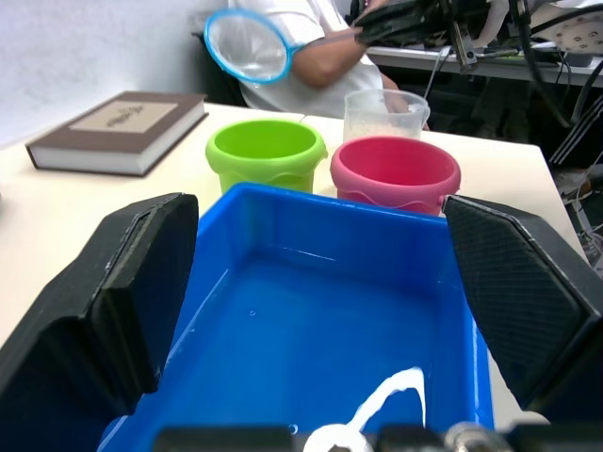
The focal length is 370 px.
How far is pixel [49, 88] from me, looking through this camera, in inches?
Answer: Roughly 24.3in
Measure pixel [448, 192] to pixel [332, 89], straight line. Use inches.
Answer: Roughly 30.3in
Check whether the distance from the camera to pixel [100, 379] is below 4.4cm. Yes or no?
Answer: No
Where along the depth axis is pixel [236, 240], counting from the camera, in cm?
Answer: Roughly 30.1cm
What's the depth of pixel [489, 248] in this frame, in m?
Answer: Roughly 0.077m
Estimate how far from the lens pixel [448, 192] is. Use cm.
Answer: Roughly 29.0cm
